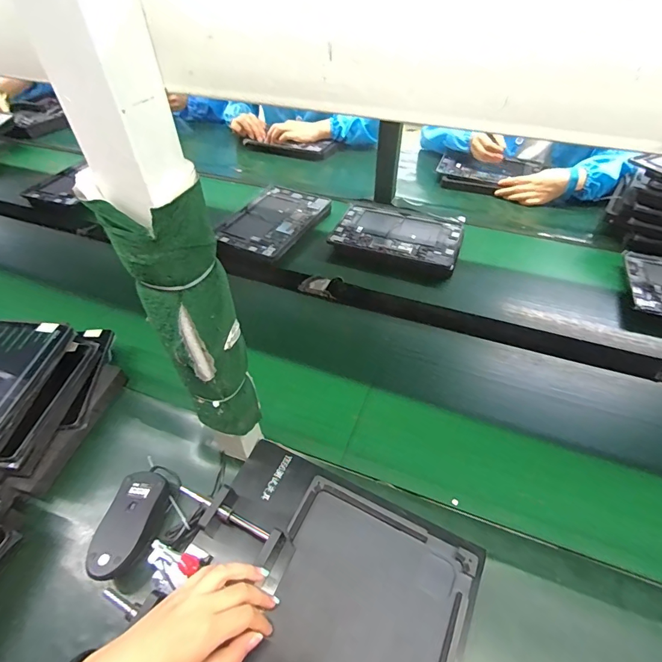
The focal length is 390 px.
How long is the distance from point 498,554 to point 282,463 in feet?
0.859

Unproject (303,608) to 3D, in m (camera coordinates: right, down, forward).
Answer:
(-0.027, 0.272, 0.387)

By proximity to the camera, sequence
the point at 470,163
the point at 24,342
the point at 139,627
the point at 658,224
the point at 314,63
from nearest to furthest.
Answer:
the point at 314,63 → the point at 139,627 → the point at 24,342 → the point at 658,224 → the point at 470,163

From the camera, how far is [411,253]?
78.8 centimetres

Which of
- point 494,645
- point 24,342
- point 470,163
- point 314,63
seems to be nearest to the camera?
point 314,63

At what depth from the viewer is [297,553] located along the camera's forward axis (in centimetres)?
41.6

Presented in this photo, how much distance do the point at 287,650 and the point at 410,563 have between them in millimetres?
141

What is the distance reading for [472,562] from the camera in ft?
1.316

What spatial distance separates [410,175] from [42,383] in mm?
1115

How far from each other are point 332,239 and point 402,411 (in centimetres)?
39.4

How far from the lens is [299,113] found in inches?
51.35

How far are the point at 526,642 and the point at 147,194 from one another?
20.17 inches

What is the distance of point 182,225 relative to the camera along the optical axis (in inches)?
9.98

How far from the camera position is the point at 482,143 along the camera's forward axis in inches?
38.25

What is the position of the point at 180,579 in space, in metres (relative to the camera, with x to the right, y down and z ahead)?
(-0.150, 0.247, 0.391)

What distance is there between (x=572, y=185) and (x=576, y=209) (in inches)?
2.69

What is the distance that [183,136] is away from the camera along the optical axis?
4.101ft

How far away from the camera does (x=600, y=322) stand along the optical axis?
2.208 ft

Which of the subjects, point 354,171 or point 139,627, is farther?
point 354,171

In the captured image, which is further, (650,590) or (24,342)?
(24,342)

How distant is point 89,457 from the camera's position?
0.514 meters

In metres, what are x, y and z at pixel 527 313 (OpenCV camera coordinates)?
(0.349, -0.030, 0.700)

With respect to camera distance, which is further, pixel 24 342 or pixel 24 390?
pixel 24 342
